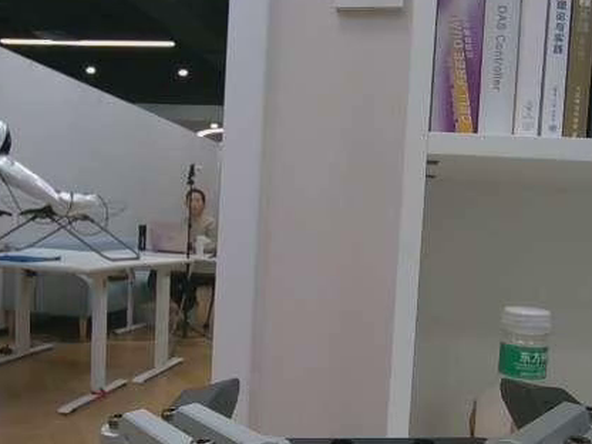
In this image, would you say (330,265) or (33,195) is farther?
(33,195)

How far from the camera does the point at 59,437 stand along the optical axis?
2.522 metres

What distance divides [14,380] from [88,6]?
490.8 cm

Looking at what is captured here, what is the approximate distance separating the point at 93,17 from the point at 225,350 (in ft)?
22.617

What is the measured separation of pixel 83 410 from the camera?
2882mm

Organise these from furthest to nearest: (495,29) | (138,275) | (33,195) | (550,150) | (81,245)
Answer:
(138,275), (81,245), (33,195), (495,29), (550,150)

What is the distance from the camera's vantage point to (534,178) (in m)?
0.574

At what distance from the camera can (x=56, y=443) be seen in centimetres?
246.7

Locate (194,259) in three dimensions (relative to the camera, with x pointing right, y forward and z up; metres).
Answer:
(-0.728, 4.109, -0.279)

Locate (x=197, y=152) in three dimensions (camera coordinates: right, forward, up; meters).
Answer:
(-1.214, 7.150, 0.844)

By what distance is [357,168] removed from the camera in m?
0.715

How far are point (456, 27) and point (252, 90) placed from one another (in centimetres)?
30.5

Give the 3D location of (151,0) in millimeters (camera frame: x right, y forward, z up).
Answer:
(-1592, 6544, 2452)

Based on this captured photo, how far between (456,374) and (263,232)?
30.5 cm

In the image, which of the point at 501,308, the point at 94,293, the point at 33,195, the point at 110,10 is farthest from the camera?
the point at 110,10

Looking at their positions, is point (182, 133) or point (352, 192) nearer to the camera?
point (352, 192)

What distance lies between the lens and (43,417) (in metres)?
2.755

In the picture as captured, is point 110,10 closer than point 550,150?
No

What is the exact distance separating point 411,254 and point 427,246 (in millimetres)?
243

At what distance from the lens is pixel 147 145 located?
628.2 cm

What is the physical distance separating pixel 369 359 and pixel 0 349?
151.40 inches

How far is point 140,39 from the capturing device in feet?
22.305

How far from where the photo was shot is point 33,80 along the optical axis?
15.416 feet
